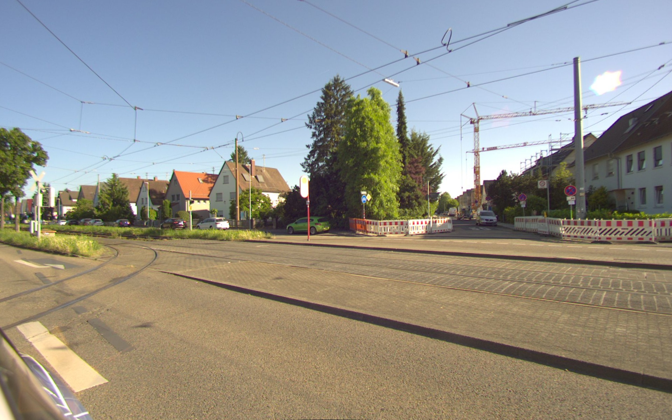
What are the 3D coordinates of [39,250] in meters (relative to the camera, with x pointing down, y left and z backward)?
(2.02, 14.58, -17.46)

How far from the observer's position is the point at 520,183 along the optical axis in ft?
139

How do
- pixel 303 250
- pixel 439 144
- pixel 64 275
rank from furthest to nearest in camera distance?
pixel 439 144
pixel 303 250
pixel 64 275

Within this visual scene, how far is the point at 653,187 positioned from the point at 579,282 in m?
26.2

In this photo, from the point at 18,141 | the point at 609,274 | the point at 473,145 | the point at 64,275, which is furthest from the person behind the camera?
the point at 473,145

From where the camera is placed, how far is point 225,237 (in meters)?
21.7

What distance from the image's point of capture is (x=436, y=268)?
29.8 feet

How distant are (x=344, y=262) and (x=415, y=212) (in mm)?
21395

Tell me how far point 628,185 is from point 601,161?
16.8 ft

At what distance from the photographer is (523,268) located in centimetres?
892

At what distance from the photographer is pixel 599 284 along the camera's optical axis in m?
6.82

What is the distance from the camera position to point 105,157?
76.7 feet

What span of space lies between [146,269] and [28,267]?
4.91m

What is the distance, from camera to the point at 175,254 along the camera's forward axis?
14.5m

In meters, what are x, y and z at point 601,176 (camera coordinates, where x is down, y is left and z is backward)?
(-2.94, -25.67, -33.09)

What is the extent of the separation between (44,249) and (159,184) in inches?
2526

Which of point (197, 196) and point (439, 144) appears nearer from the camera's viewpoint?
point (439, 144)

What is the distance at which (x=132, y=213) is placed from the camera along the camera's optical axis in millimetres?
71224

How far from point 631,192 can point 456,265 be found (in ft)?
90.0

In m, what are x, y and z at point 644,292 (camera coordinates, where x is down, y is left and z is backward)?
(1.46, -5.66, -6.30)

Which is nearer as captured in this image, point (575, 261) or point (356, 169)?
point (575, 261)

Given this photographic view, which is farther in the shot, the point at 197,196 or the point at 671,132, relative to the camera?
the point at 197,196

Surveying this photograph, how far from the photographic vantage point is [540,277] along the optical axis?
7.70 metres
